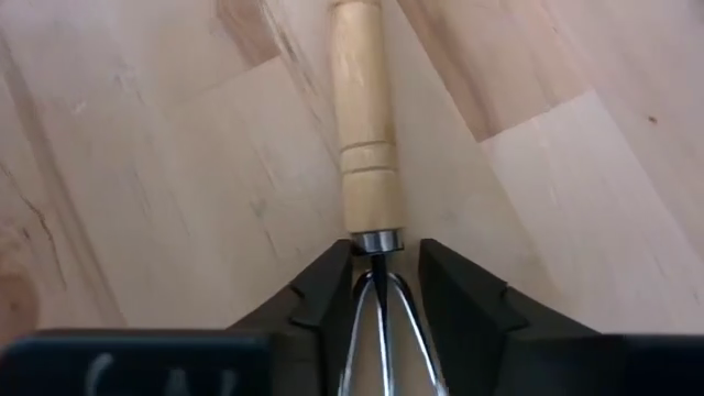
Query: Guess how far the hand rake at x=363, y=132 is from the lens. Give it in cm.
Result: 8.3 centimeters
